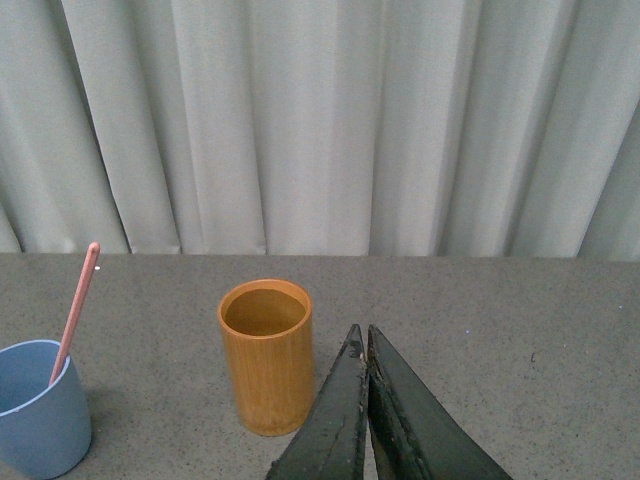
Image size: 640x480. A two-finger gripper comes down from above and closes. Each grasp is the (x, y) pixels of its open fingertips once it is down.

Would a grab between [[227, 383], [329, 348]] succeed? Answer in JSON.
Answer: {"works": false, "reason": "slips"}

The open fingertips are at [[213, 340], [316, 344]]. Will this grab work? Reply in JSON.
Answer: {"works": true}

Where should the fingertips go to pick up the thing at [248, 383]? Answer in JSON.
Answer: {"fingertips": [[216, 336], [316, 325]]}

